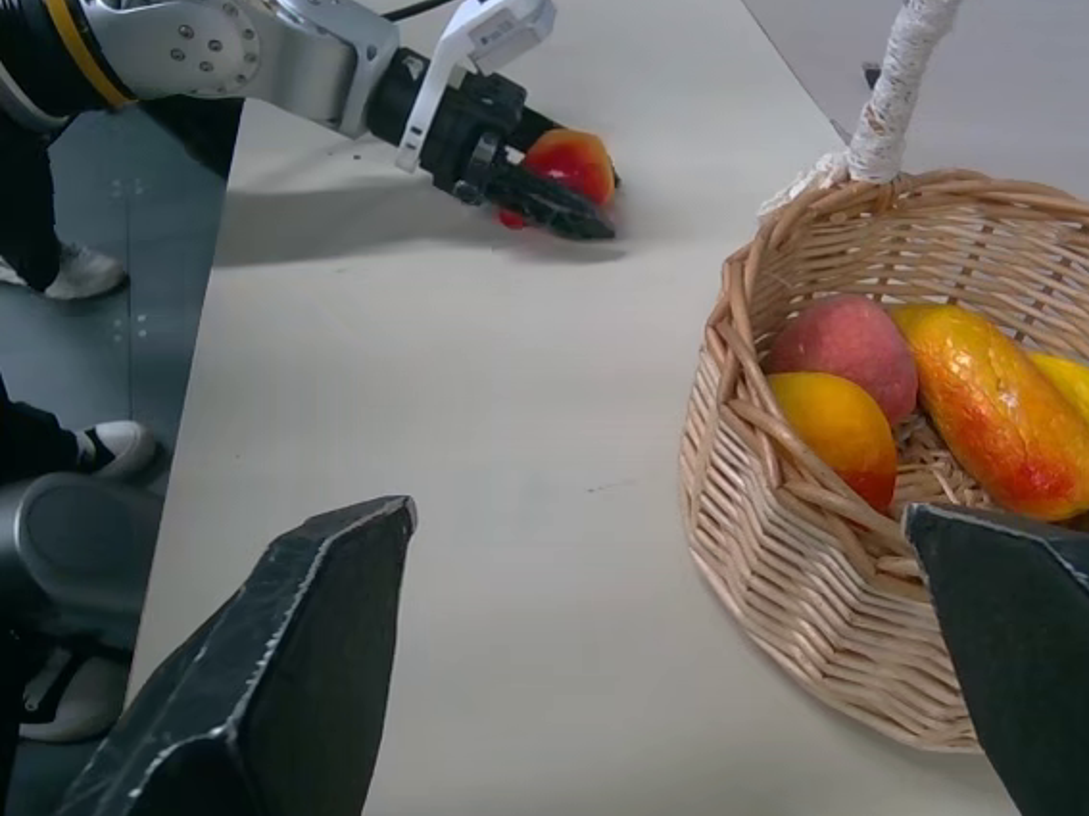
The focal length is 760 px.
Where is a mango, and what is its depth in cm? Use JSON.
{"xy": [1005, 421], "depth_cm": 29.4}
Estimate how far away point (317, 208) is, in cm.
42.0
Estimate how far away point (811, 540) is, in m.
0.215
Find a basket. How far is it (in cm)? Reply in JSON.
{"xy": [817, 575], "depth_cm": 22.3}
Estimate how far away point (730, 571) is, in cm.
26.3
